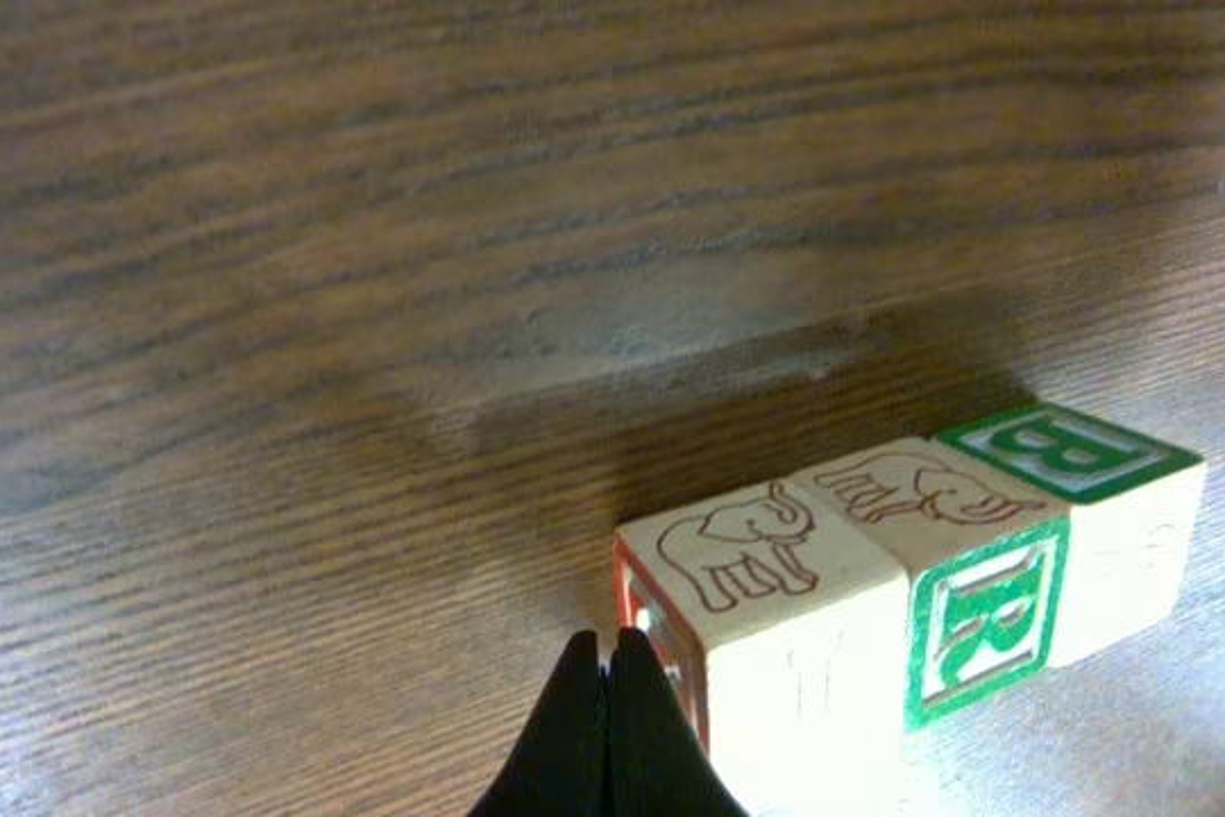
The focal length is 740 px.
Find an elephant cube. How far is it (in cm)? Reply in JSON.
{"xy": [967, 525], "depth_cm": 10.5}
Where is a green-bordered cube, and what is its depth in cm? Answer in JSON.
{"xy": [1119, 475], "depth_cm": 11.4}
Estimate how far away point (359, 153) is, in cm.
8.4
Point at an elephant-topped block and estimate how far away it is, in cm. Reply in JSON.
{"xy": [761, 591], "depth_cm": 9.4}
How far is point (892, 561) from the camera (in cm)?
9.8
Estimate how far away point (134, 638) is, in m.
0.092
